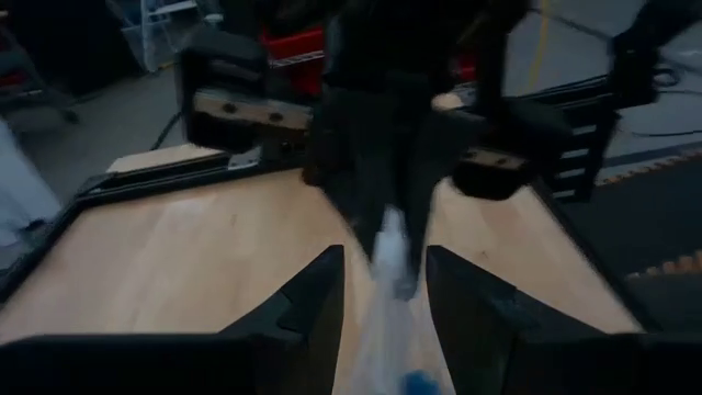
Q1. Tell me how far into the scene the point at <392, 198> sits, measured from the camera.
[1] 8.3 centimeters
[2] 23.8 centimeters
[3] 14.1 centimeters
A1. [3]

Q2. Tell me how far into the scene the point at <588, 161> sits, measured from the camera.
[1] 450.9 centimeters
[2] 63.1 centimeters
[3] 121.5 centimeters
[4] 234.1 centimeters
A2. [2]

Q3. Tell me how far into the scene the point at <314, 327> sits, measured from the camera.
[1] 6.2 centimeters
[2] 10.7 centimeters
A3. [1]

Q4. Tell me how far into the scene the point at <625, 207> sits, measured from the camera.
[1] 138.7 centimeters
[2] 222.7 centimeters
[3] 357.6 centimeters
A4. [1]

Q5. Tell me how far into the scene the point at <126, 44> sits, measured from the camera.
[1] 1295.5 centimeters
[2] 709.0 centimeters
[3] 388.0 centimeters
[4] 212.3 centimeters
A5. [3]

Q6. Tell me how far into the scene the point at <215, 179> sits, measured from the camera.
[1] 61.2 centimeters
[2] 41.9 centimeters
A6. [1]

